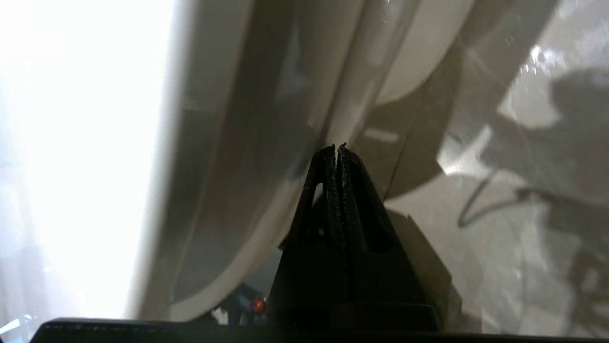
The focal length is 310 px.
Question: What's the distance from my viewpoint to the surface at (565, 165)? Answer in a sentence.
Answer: I'd say 41 centimeters.

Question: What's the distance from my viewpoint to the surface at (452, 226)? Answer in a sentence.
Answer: I'd say 50 centimeters.

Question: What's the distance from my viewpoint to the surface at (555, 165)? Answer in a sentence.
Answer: I'd say 41 centimeters.

